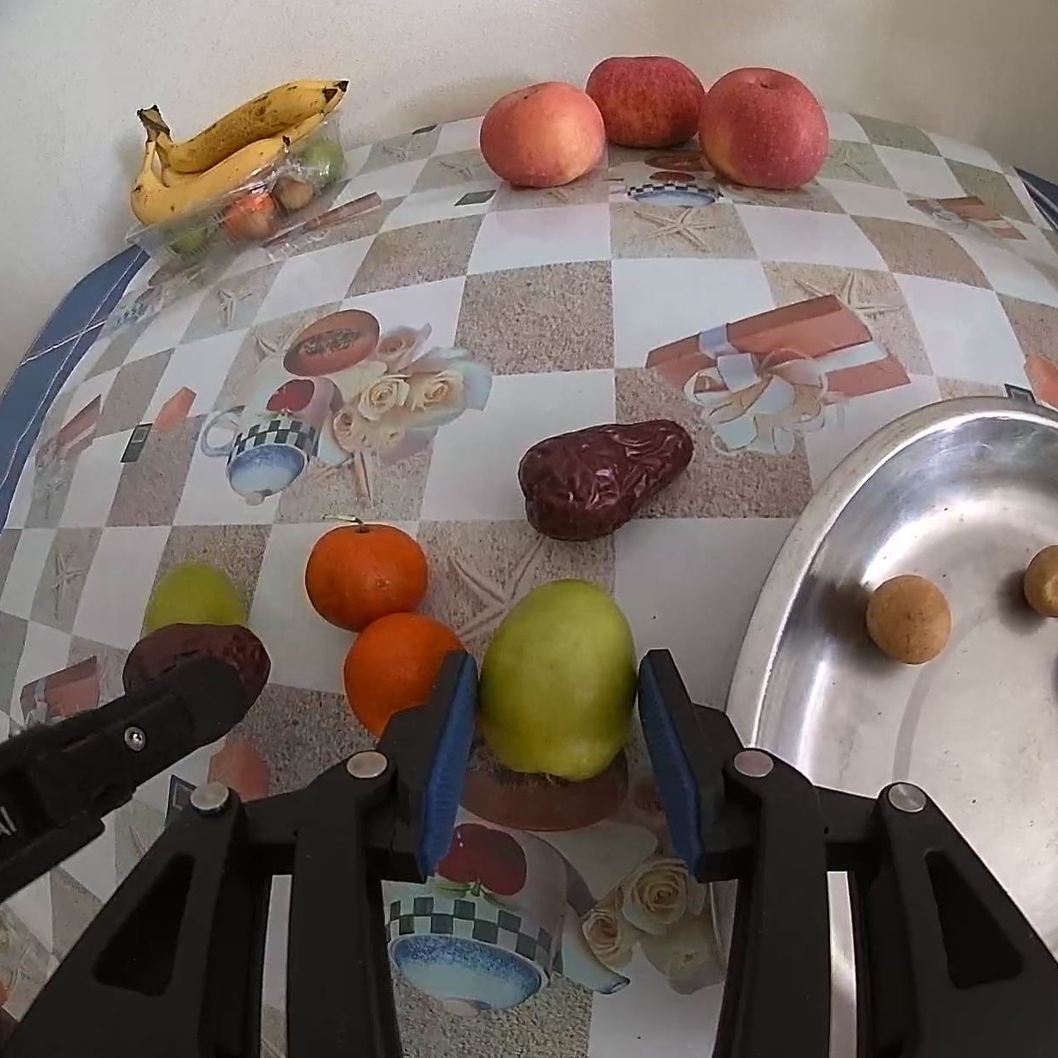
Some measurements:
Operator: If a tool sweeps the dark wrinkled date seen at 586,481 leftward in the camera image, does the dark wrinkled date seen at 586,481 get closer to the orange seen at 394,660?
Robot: yes
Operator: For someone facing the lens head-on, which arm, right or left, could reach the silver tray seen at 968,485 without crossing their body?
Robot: left
